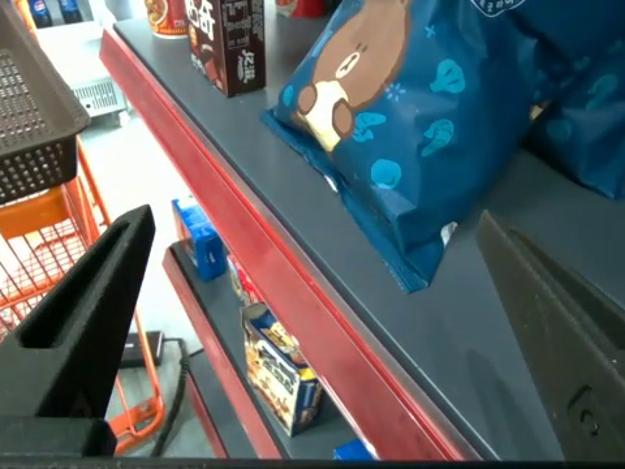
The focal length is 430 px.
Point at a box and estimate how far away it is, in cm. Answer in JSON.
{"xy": [283, 378], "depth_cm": 52.2}
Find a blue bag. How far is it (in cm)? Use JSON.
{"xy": [604, 111], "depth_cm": 28.7}
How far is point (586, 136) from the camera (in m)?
0.296
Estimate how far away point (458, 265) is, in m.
0.261
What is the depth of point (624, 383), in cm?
7.0
